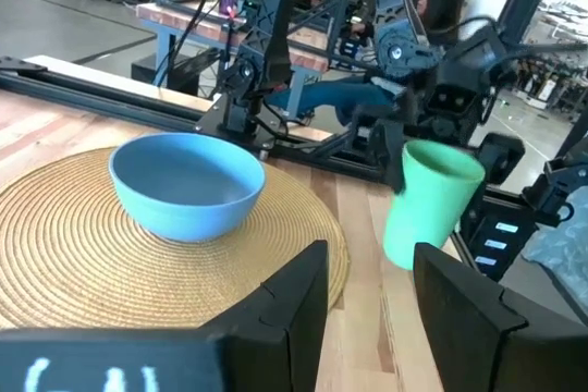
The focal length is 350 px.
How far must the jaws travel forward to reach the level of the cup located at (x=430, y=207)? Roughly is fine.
Approximately 0.21 meters.
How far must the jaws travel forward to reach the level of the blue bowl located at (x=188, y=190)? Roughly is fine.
Approximately 0.30 meters.
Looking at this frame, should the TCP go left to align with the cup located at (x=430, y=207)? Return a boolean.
False
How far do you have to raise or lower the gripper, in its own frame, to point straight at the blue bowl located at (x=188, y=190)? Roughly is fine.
0.08 meters down.
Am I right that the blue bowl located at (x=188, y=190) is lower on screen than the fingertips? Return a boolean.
False.
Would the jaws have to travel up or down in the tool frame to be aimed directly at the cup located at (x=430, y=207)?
Down.
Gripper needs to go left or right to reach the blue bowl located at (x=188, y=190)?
Left.
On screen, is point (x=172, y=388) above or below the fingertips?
Below.
